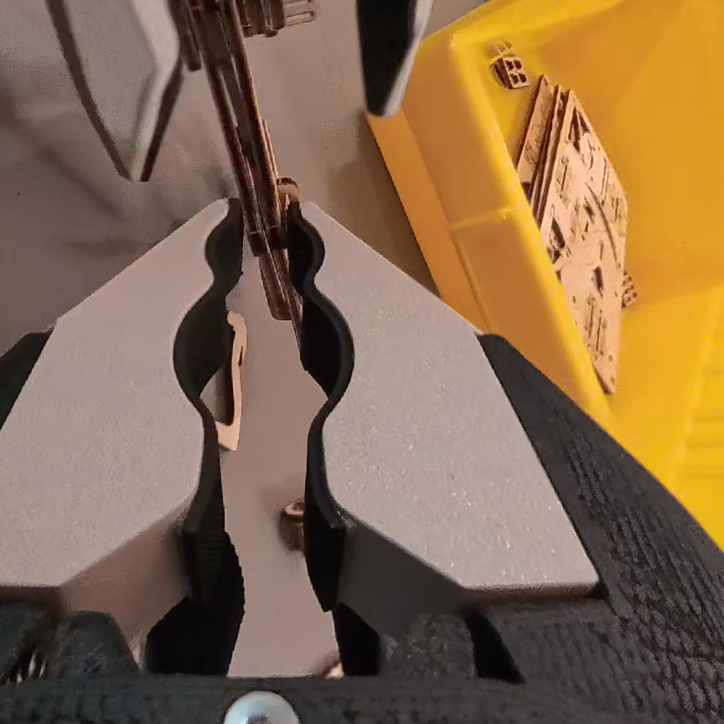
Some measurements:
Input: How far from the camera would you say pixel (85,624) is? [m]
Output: Looks like 0.062 metres.
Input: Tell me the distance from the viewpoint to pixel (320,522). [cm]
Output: Around 7.6 centimetres.
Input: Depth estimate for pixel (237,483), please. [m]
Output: 0.184 metres, roughly.
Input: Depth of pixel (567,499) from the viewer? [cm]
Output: The camera is 7.9 centimetres from pixel (567,499).
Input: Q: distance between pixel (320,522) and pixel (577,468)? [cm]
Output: About 3.0 centimetres.
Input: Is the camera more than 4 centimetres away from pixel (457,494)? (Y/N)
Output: Y
